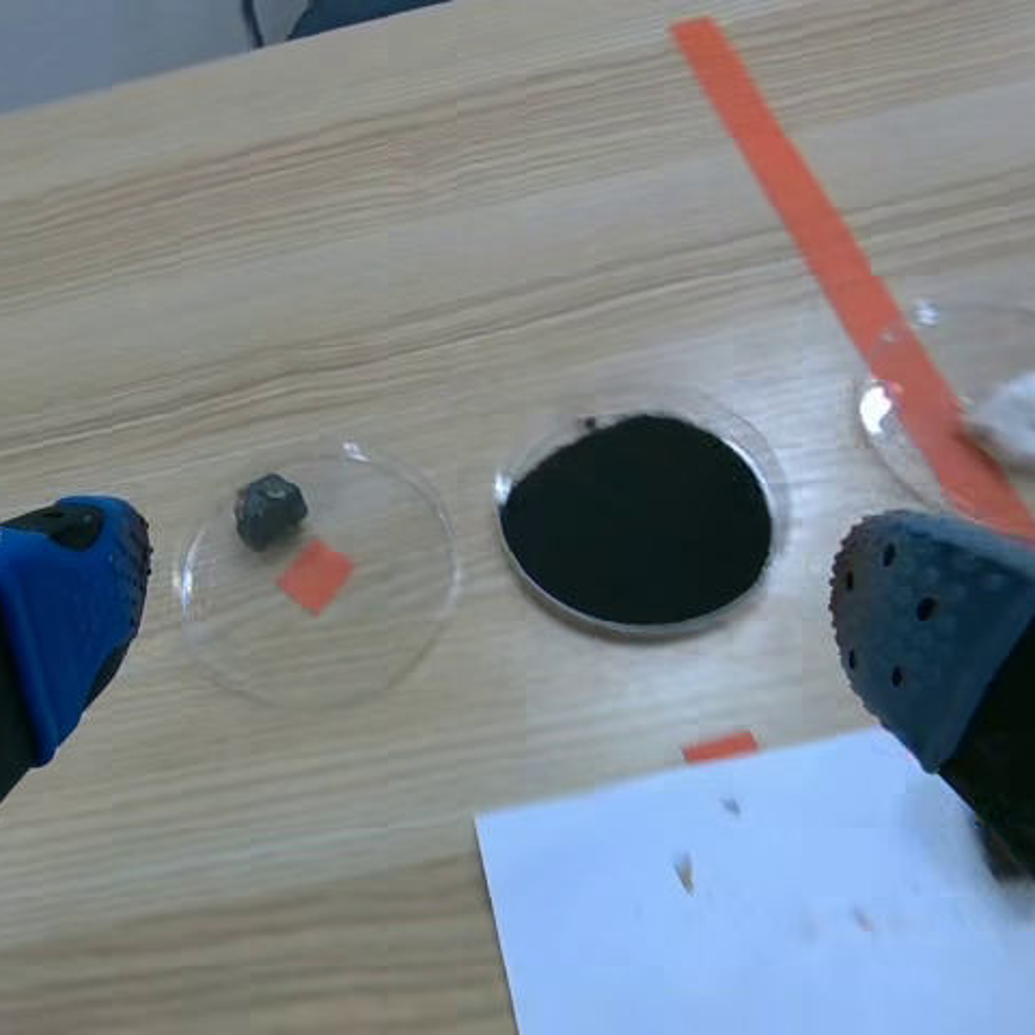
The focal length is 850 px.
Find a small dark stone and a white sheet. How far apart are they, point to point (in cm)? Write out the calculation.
Small dark stone: pixel (270, 512), depth ≈ 28.0 cm
White sheet: pixel (777, 885), depth ≈ 21.7 cm
Offset in the image plane ≈ 17.1 cm
Depth offset = 28.0 - 21.7 = 6.3 cm
Total distance = √(offset in the image plane² + depth offset²) = √(17.1² + 6.3²) = 18.2 cm
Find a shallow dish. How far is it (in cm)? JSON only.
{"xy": [399, 606], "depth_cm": 27.2}
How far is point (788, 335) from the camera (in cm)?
30.1
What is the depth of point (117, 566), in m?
0.107
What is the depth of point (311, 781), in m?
0.249
